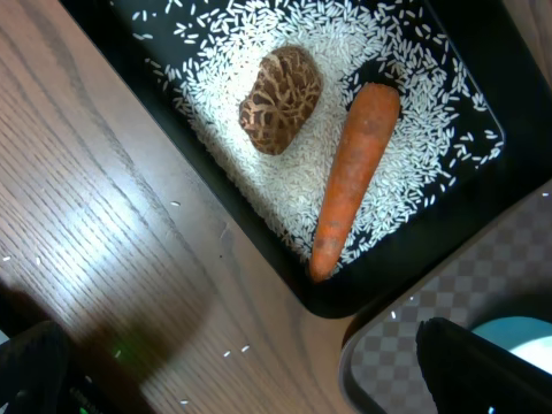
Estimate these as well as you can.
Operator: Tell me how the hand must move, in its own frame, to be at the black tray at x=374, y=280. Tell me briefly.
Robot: Move 3.6 inches right, 3.5 inches down and 5.6 inches forward.
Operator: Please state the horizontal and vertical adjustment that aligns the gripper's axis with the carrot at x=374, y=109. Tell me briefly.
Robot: Go 3.1 inches right and 1.1 inches up.
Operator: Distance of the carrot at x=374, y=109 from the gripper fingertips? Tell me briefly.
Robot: I estimate 6.9 inches.
